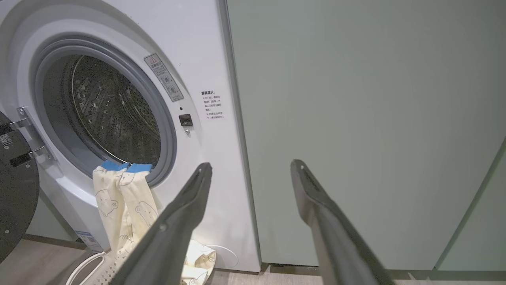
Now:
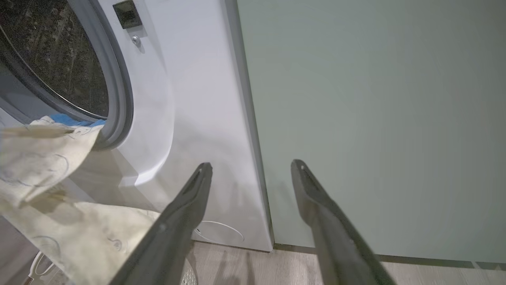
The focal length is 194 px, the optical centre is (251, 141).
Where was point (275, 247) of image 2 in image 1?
[262, 269]
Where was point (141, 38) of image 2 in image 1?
[190, 130]
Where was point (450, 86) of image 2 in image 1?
[341, 160]
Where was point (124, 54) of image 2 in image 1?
[178, 136]
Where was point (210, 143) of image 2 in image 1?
[222, 186]
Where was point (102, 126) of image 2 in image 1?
[146, 173]
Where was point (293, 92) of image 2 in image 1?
[269, 161]
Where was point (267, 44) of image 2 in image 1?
[256, 140]
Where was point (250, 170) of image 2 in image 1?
[245, 204]
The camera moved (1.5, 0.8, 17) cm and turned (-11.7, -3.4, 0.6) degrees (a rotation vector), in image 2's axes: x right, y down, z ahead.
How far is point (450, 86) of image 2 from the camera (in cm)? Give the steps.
In image 1: (341, 160)
Lens distortion: too large to triangulate
Depth ~ 14.4 cm
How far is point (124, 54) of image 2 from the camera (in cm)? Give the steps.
In image 1: (178, 136)
Lens distortion: small
Corrected for the turn = (178, 136) rotated by (11.7, 3.4, -0.6) degrees = (189, 97)
Parallax in x = 189 - 124 = 65 px
Pixels from centre = 189 - 251 = -62 px
Depth = (focal length * move right - pixels from centre * move ahead) / parallax = (194 * 1.5 - (-62) * 17) / 65 = (291 - (-1054)) / 65 = 1345 / 65 = 20.7 cm
